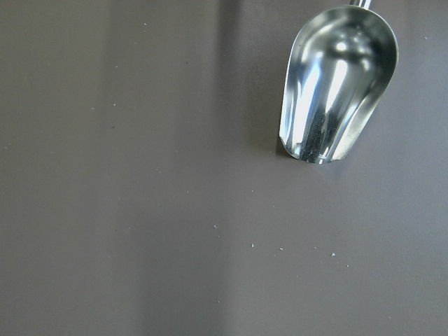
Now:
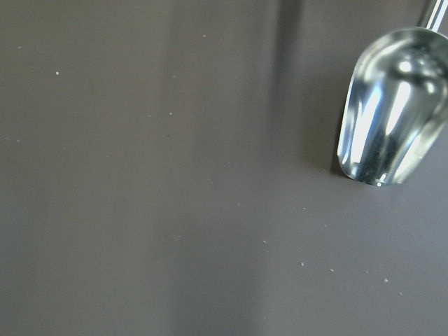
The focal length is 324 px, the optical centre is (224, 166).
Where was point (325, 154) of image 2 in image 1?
[270, 136]
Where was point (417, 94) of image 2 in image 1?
[354, 72]
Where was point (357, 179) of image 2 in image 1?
[301, 158]
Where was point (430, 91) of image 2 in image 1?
[366, 68]
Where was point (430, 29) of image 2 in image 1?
[362, 7]
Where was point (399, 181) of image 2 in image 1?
[340, 157]
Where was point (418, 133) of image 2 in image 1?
[356, 109]
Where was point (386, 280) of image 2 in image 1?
[333, 254]
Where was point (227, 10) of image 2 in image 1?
out of view
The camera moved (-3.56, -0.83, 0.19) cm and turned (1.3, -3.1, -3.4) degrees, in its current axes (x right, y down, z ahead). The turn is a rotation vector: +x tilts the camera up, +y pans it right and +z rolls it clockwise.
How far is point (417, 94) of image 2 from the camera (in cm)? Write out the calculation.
Match in image 1: (354, 72)
Lens distortion: small
Corrected for the turn = (354, 72) rotated by (-1.3, 3.1, 3.4) degrees = (379, 86)
Shift in x = 379 - 417 = -38 px
Pixels from centre = 379 - 224 = 155 px
Depth = (focal length * move right - pixels from centre * move ahead) / shift = (324 * (-3.56) - 155 * 0.19) / (-38) = (-1153.44 - 29.45) / (-38) = -1182.89 / (-38) = 31.1 cm
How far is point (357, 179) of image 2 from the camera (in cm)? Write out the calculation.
Match in image 1: (301, 158)
Lens distortion: small
Corrected for the turn = (301, 158) rotated by (-1.3, 3.1, 3.4) degrees = (320, 170)
Shift in x = 320 - 357 = -37 px
Pixels from centre = 320 - 224 = 96 px
Depth = (focal length * move right - pixels from centre * move ahead) / shift = (324 * (-3.56) - 96 * 0.19) / (-37) = (-1153.44 - 18.24) / (-37) = -1171.68 / (-37) = 31.7 cm
